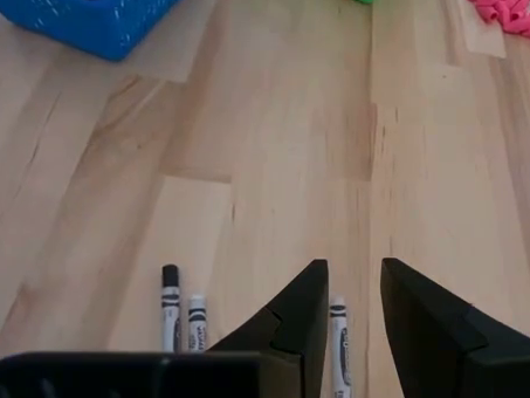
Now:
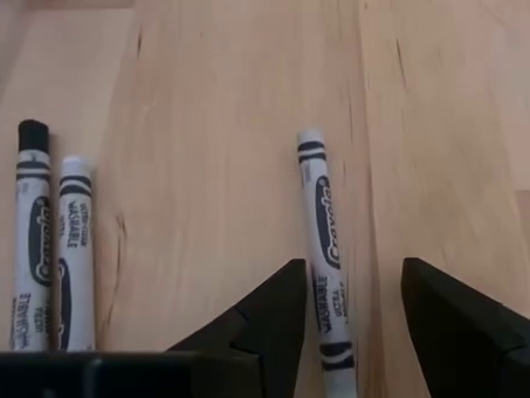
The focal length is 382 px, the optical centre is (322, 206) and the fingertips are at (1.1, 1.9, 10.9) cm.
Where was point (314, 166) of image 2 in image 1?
[339, 321]
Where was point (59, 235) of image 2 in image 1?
[189, 347]
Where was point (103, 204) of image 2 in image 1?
[212, 326]
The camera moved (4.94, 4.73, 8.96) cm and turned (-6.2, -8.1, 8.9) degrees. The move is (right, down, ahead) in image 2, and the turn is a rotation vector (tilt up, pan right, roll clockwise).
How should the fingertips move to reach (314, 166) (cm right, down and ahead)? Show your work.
Match in image 1: (339, 321)
Lens distortion: small
Without the rotation = (339, 321) rotated by (6.2, 8.1, -8.9) degrees = (407, 271)
Shift in y = 271 - 166 = 105 px
Pixels from centre = 271 - 206 = 65 px
Depth = (focal length * move down - pixels from centre * move ahead) / shift = (382 * 4.73 - 65 * 8.96) / 105 = (1806.86 - 582.4) / 105 = 1224.46 / 105 = 11.7 cm
Right of the camera = (x - centre x) * depth / focal length = (314 - 322) * 11.7 / 382 = -0.2 cm
Down from the camera = (y - centre y) * depth / focal length = (166 - 206) * 11.7 / 382 = -1.2 cm
Offset = (right, down, depth) - fingertips = (-0.2, -1.2, 11.7) - (1.1, 1.9, 10.9) = (-1.3, -3.1, 0.8) cm
If I closed now, would that point be between the fingertips? no
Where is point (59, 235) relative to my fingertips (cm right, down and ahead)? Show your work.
Match in image 1: (189, 347)
Lens distortion: small
Without the rotation = (189, 347) rotated by (6.2, 8.1, -8.9) degrees = (269, 311)
Shift in x = 269 - 59 = 210 px
Pixels from centre = 269 - 322 = -53 px
Depth = (focal length * move right - pixels from centre * move ahead) / shift = (382 * 4.94 - (-53) * 8.96) / 210 = (1887.08 - (-474.88)) / 210 = 2361.96 / 210 = 11.2 cm
Right of the camera = (x - centre x) * depth / focal length = (59 - 322) * 11.2 / 382 = -7.7 cm
Down from the camera = (y - centre y) * depth / focal length = (235 - 206) * 11.2 / 382 = 0.9 cm
Offset = (right, down, depth) - fingertips = (-7.7, 0.9, 11.2) - (1.1, 1.9, 10.9) = (-8.8, -1.0, 0.3) cm
If I closed now, would that point be between the fingertips? no
